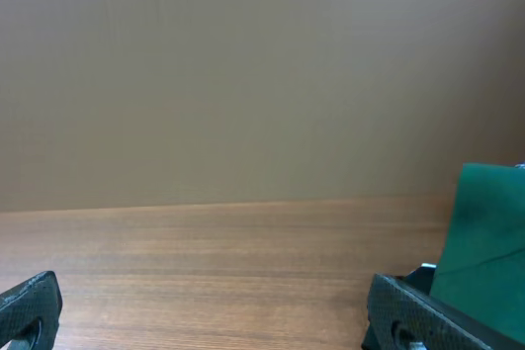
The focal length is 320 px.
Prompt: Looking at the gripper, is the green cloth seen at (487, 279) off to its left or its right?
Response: Right.

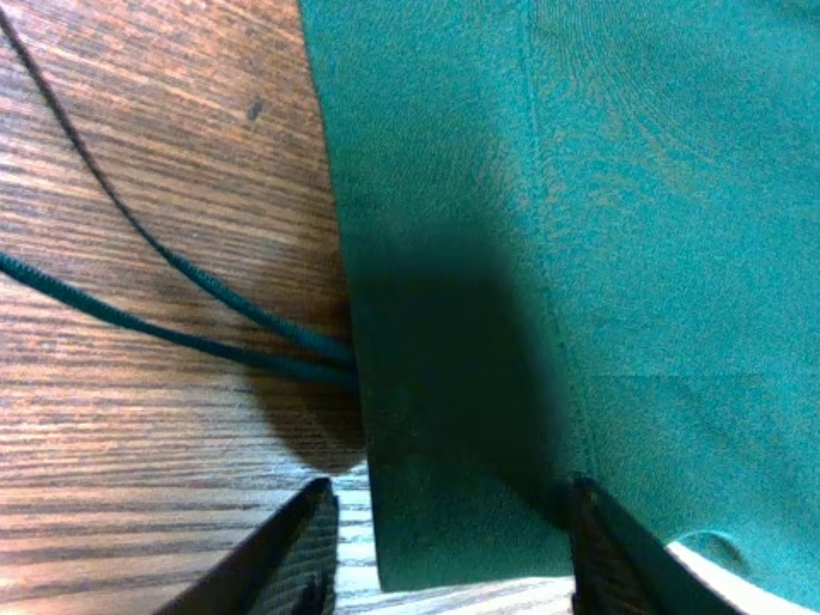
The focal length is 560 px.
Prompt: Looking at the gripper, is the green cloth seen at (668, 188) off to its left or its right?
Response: Right.

